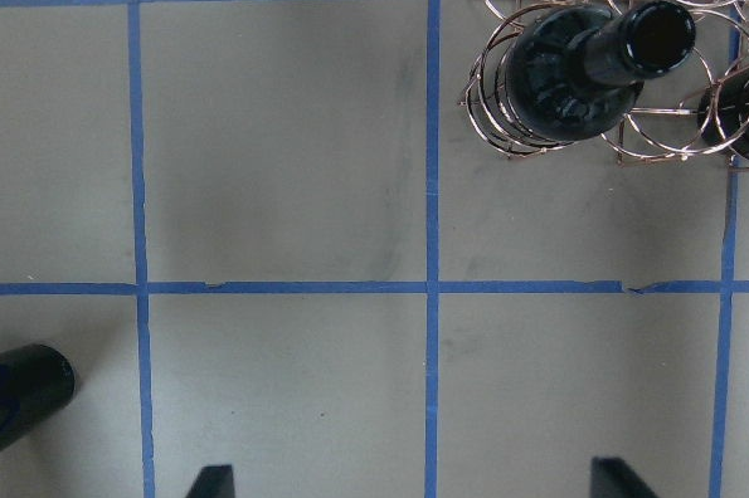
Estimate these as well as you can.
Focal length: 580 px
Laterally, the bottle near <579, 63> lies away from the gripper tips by 3.4 in to the right.
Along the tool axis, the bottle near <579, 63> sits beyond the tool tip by 4.7 in.
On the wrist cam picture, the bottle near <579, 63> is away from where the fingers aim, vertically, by 5.4 in up.
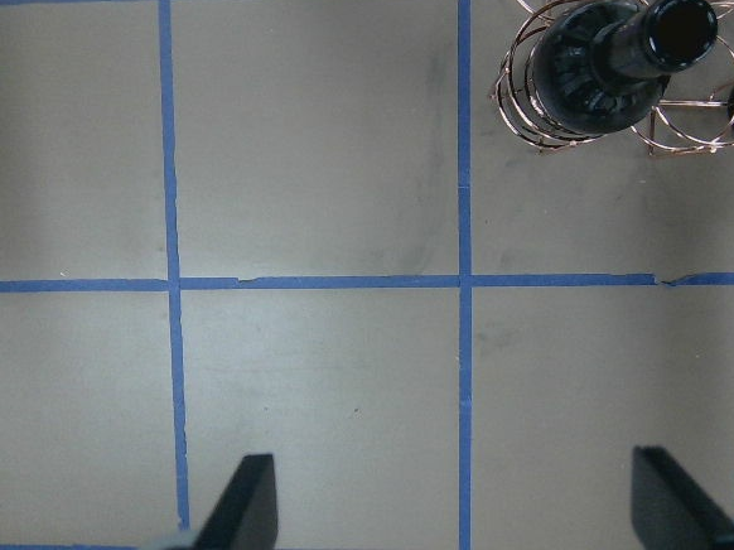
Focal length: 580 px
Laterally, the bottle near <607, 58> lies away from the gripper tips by 3.1 in to the right.
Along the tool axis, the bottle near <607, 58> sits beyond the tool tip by 4.7 in.
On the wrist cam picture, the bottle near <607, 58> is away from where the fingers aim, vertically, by 5.3 in up.
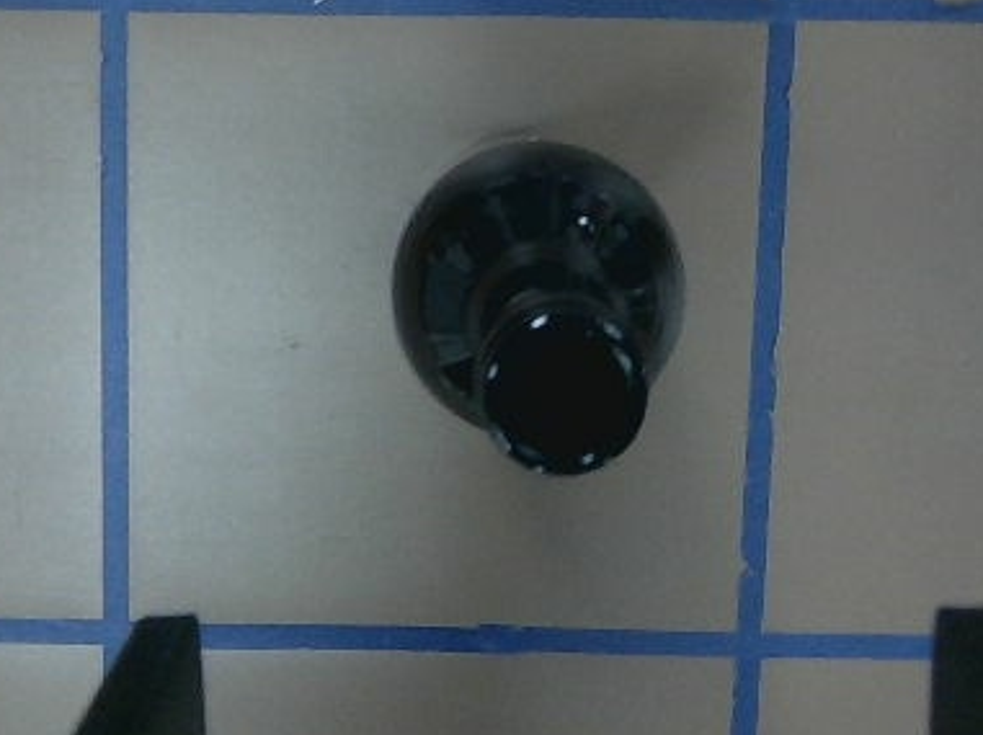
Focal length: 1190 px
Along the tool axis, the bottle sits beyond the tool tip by 4.4 in.
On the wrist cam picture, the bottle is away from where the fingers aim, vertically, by 1.6 in up.
